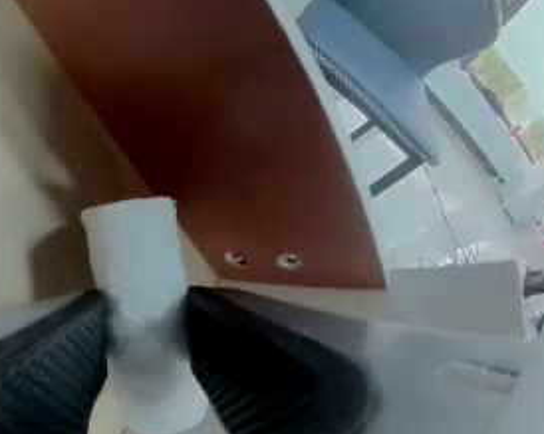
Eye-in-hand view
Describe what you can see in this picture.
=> Your black gripper fingers hold a white cylindrical object near a reddish-brown panel with two small metal fittings, with a grey-blue chair on a pale floor in the background.
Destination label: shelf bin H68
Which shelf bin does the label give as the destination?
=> The label gives shelf bin H68.
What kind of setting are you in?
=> An indoor room with a pale floor
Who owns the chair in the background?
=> Can't tell from the photo
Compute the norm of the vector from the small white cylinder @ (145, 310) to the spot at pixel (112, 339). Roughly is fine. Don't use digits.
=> Nineteen millimetres
